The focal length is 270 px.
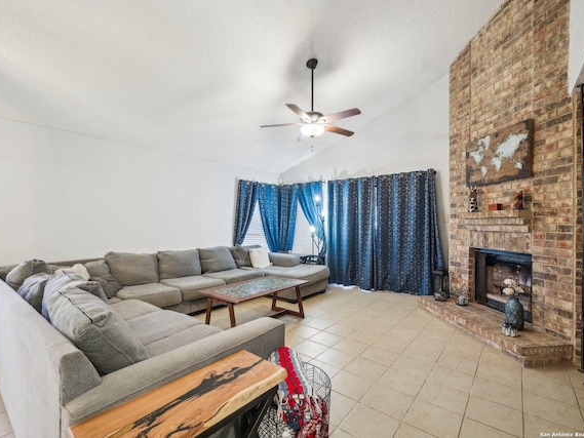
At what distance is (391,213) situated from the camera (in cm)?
481

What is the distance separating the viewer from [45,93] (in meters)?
2.78

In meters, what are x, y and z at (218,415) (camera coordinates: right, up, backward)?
(-0.25, -0.66, -0.92)

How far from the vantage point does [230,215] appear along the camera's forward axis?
5381mm

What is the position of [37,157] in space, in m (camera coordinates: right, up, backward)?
(-2.94, 0.71, -3.24)

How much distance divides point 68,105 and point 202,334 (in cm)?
287

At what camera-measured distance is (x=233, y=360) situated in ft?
4.29

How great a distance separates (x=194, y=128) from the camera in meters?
3.97

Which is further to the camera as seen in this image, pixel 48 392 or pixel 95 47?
pixel 95 47

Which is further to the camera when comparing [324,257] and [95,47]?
[324,257]

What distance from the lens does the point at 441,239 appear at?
4321 millimetres

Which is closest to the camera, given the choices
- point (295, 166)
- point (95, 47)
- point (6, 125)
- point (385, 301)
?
point (95, 47)

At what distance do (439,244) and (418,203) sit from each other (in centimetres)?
74

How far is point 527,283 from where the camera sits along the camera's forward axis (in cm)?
296

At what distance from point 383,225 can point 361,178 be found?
96cm

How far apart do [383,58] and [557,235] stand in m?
2.74

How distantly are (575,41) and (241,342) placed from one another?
345 centimetres

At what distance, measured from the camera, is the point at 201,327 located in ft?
7.23

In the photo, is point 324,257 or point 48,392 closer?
point 48,392

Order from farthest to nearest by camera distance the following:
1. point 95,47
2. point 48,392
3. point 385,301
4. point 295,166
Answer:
point 295,166, point 385,301, point 95,47, point 48,392

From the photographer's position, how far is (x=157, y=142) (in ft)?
13.4

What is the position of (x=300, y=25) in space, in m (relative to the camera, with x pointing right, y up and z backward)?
(0.08, 1.91, -2.68)

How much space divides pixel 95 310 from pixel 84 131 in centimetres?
320
